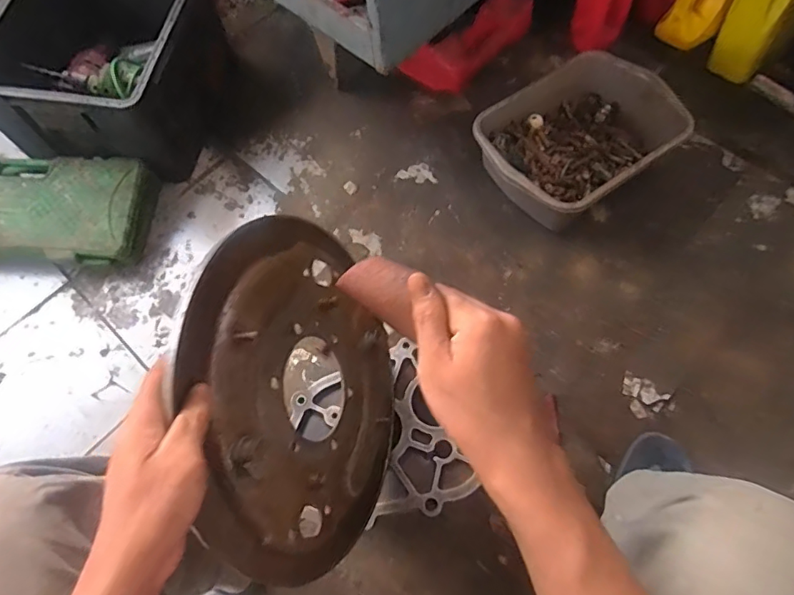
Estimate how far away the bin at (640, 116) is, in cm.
95.5
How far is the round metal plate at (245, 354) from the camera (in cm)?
44.2
